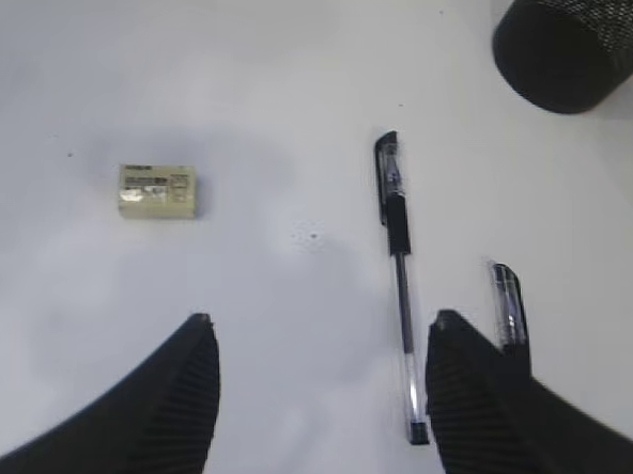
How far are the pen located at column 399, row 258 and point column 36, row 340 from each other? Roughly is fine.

159 millimeters

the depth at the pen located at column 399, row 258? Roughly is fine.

253 millimeters

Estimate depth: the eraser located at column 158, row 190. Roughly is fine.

233 millimeters

